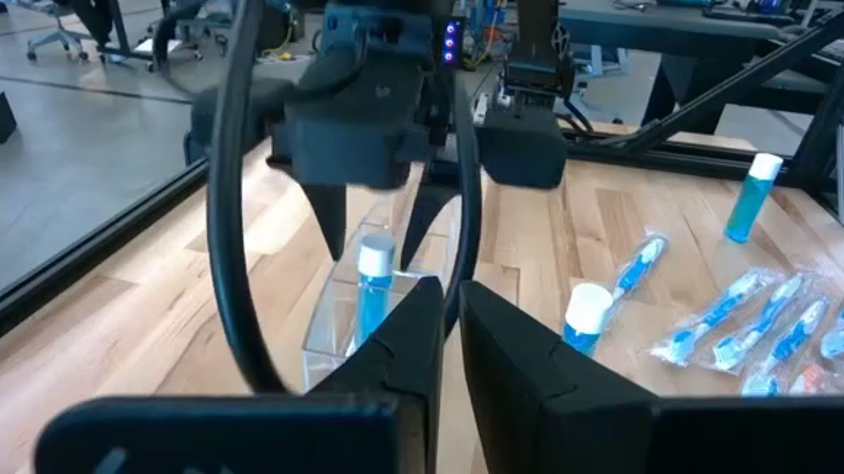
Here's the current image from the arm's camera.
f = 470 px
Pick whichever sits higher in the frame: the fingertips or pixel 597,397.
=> In the frame, the fingertips appear higher than pixel 597,397.
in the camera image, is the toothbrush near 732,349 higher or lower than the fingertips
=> The toothbrush near 732,349 is lower in the camera image.
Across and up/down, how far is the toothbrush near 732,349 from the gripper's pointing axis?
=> Shift 21.9cm right and 14.7cm down.
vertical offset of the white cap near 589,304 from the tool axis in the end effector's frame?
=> The gripper should go 8.0cm down.
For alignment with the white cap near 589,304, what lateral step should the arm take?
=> My estimate is 9.0cm right.
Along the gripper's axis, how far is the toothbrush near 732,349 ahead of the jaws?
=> Roughly 18.3cm ahead of the tips.
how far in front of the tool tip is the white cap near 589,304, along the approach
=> Something like 13.2cm.
